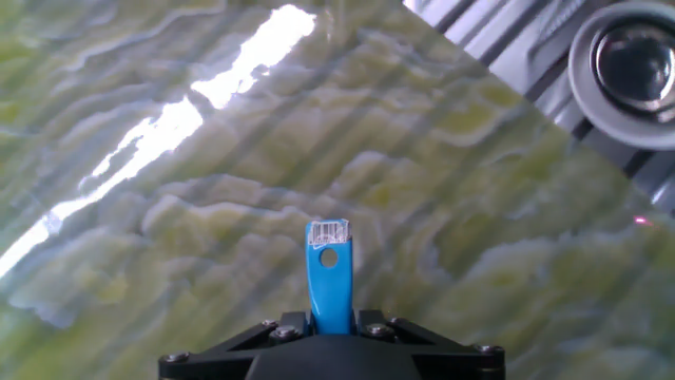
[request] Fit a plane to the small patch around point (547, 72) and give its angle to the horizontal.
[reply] 1 degree
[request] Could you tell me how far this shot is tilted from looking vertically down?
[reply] 14 degrees
